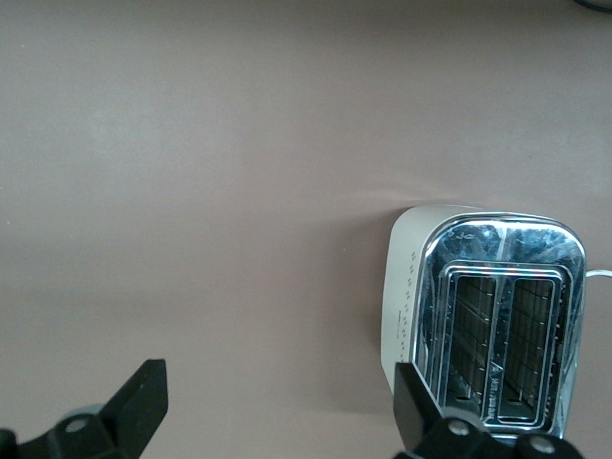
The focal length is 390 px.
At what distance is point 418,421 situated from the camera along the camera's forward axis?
0.376ft

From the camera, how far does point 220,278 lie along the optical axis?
53.3 cm

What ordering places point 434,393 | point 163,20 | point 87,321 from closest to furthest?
point 434,393 → point 163,20 → point 87,321

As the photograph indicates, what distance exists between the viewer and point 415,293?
35.9cm

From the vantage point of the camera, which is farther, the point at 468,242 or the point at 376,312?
the point at 376,312

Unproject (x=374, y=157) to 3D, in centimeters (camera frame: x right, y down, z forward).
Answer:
(9.0, -9.5, 51.0)

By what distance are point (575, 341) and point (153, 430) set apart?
14.17 inches

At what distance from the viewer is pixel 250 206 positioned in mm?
522

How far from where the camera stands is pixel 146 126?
0.514 meters

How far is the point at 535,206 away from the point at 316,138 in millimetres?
307

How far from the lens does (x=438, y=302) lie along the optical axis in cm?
34.8

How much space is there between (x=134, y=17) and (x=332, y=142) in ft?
0.996

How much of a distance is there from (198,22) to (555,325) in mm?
530

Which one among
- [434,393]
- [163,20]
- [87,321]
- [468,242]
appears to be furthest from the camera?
[87,321]

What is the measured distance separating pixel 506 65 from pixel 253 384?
0.548m

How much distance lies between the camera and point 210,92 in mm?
507

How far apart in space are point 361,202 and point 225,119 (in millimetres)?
211

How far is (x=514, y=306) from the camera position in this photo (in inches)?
15.26

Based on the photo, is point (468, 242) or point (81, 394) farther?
point (81, 394)

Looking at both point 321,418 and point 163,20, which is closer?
point 163,20

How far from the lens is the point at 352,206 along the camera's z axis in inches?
20.39

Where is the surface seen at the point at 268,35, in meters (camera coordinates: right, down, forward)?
(-0.048, -0.250, 0.497)

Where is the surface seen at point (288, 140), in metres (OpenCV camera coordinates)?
(-0.023, -0.117, 0.511)
